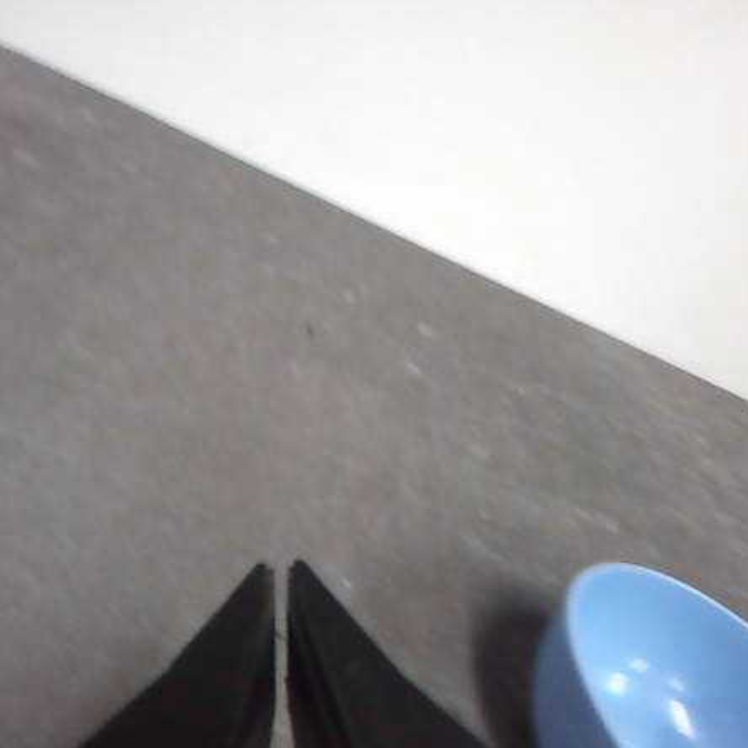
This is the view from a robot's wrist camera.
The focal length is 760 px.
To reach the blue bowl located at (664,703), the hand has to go right.
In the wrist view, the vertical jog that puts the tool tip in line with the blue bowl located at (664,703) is 5.9 inches down.
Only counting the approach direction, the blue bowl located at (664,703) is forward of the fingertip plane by 5.6 inches.
